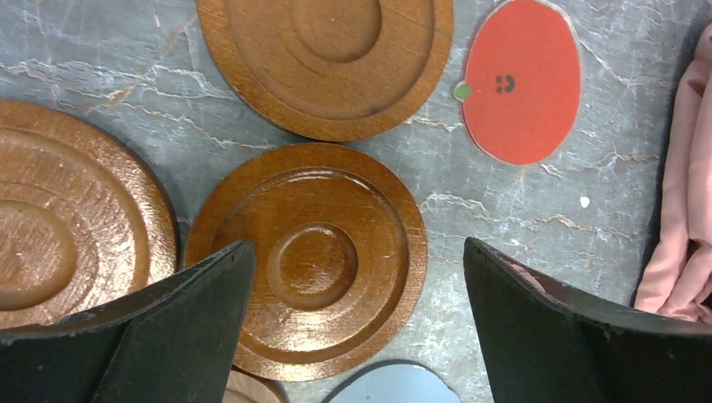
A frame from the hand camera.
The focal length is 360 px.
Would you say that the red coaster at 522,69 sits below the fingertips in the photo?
no
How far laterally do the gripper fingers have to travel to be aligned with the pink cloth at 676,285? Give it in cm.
20.3 centimeters to the right
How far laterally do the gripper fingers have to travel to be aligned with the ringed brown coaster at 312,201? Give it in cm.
2.0 centimeters to the left
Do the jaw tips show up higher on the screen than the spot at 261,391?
yes
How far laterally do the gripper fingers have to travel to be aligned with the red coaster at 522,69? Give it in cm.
8.9 centimeters to the right
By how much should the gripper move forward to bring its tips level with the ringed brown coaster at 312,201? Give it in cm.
approximately 2.3 centimeters
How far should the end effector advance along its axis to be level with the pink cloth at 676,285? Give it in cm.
approximately 2.3 centimeters
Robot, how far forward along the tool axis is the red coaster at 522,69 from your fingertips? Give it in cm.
approximately 9.7 centimeters
